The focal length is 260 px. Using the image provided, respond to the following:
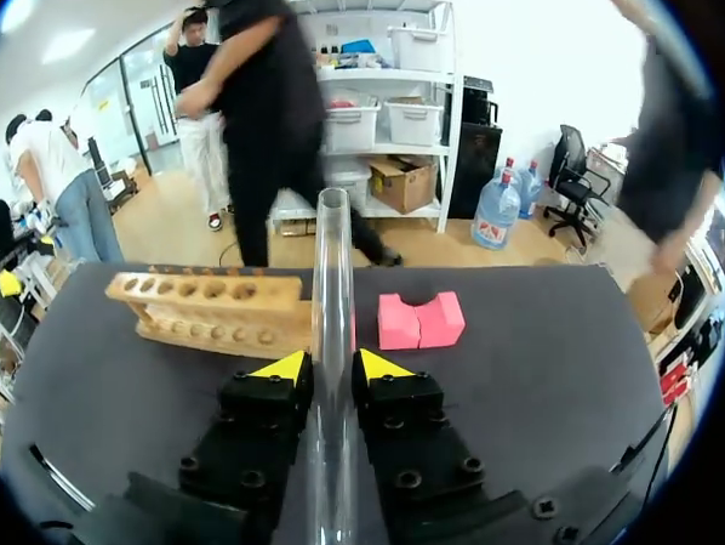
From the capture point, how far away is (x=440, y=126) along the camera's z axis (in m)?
1.312

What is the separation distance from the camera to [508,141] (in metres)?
1.557

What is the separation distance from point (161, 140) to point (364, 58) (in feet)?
12.401

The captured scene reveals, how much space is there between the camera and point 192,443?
162 mm

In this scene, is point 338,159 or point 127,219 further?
point 127,219

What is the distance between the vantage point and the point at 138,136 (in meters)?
2.320

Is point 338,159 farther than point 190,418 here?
Yes

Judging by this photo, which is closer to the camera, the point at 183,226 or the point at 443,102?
the point at 443,102

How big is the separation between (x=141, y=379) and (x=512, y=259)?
5.840 feet

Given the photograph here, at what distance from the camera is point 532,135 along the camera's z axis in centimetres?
147.9

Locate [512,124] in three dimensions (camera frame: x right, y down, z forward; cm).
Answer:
(116.6, -108.5, 145.4)

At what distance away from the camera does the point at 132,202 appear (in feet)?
7.509

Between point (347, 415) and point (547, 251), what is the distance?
198.2 centimetres

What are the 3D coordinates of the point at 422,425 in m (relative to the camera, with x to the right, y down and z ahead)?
(0.019, 0.047, 0.067)

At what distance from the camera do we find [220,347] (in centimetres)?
23.4

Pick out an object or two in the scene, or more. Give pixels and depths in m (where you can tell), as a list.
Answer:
- rack (210, 307): 0.182 m
- clear glass test tube (330, 280)
- pink foam block (423, 318): 0.252 m

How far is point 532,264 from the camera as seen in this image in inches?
56.58

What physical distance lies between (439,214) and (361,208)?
1.633ft
